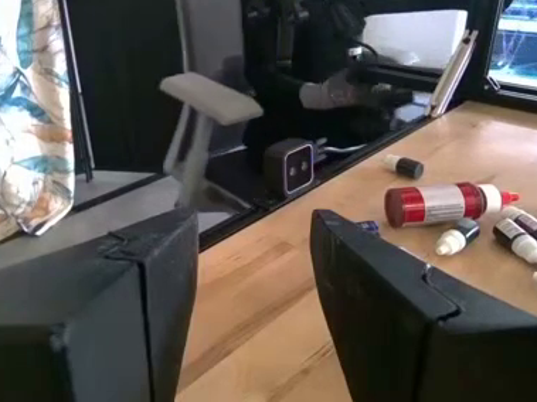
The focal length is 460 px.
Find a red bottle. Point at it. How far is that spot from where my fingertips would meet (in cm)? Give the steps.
Where the fingertips would meet: pixel (262, 227), depth: about 10.9 cm
Red bottle: pixel (432, 204), depth: about 39.6 cm
Ahead = object depth - fingertip depth = 39.6 - 10.9 = 28.7 cm
Right of the fingertips: about 17.6 cm
Down from the fingertips: about 3.0 cm
Distance = sqrt(ahead^2 + right^2 + down^2) = sqrt(28.7^2 + 17.6^2 + 3.0^2) = 33.8 cm
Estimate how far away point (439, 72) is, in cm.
77.2
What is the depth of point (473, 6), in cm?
65.9
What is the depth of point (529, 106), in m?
0.67
